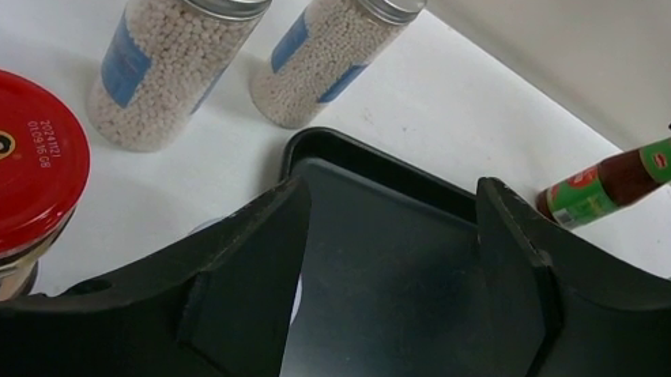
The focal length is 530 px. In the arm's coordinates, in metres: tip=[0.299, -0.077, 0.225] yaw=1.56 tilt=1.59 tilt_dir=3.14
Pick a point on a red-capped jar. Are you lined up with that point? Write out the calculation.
Red-capped jar: pixel (17, 154)
Going straight down, the gripper lands at: (141, 369)
Gap right in the image ≈ -0.088 m
Gap up in the image ≈ 0.018 m
Image right, in the arm's axes = (cos(yaw), sin(yaw)) = (cos(1.56), sin(1.56)) = (0.011, 1.000)
Image up, in the arm's axes = (-sin(yaw), cos(yaw)) = (-1.000, 0.011)
Move = gap right × image right + gap up × image up = -0.088 × (0.011, 1.000) + 0.018 × (-1.000, 0.011) = (-0.019, -0.088) m
Goal = tip + move = (0.299, -0.077) + (-0.019, -0.088) = (0.280, -0.165) m
Distance to move = √((-0.019)² + (-0.088)²) = 0.090 m
Lined up (within 0.02 m)? 0.090 ≥ 0.02, so no
